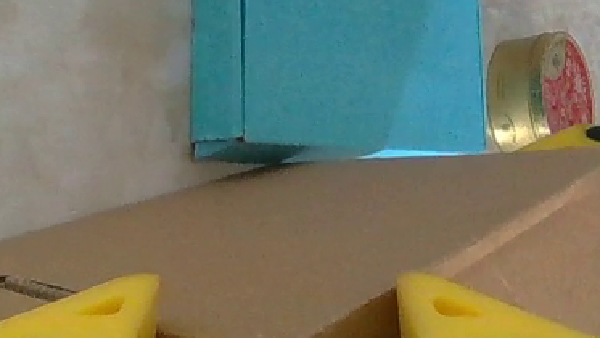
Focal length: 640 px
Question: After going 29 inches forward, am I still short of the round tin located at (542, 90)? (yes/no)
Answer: No

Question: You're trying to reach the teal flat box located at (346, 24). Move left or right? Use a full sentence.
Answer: The lateral correction needed for the teal flat box located at (346, 24) is to the right.

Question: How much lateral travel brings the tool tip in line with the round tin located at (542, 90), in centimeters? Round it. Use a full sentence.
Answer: The left/right displacement of the round tin located at (542, 90) relative to the tool tip is 18 centimeters to the right.

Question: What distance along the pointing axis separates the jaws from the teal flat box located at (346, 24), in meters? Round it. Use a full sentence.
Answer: Along the gripper's pointing direction, the teal flat box located at (346, 24) lies ahead of the fingertips by 0.20 meters.

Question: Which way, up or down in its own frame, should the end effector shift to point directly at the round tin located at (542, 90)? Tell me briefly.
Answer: Shift down.

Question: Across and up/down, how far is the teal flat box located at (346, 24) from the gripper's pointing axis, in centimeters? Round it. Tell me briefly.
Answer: Go 3 centimeters to the right and 3 centimeters down.

